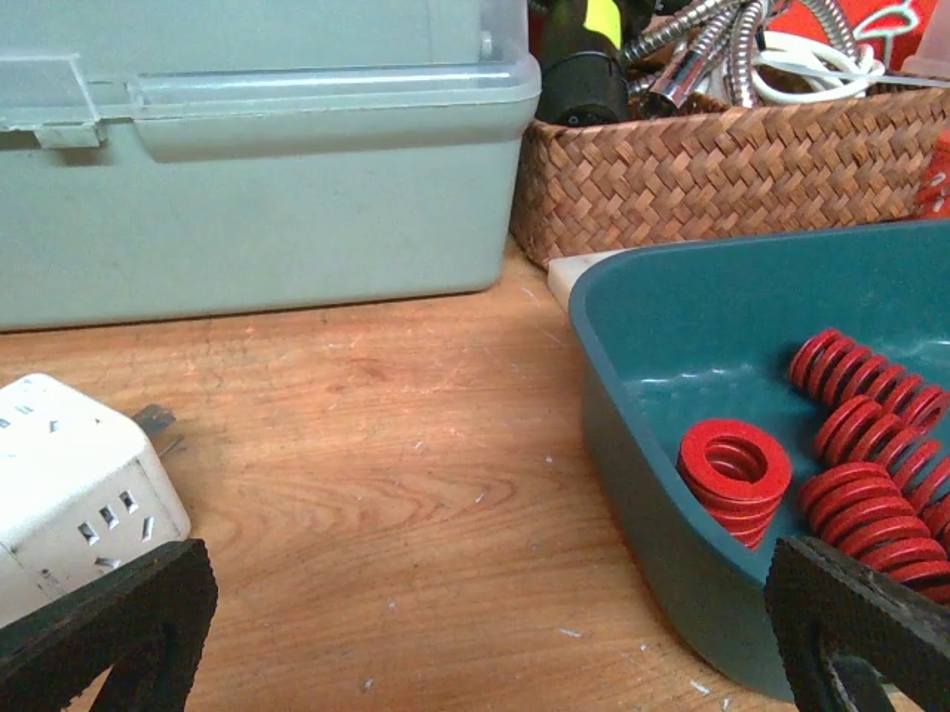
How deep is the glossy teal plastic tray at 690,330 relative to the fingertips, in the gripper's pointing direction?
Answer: 16.2 cm
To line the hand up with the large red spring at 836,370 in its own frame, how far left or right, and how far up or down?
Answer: Right by 14.3 cm and down by 3.3 cm
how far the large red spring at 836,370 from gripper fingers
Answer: 20.4 cm
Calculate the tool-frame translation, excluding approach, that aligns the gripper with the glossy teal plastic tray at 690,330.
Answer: Right by 8.7 cm and down by 2.4 cm
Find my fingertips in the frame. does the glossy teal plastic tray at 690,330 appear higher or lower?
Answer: Higher
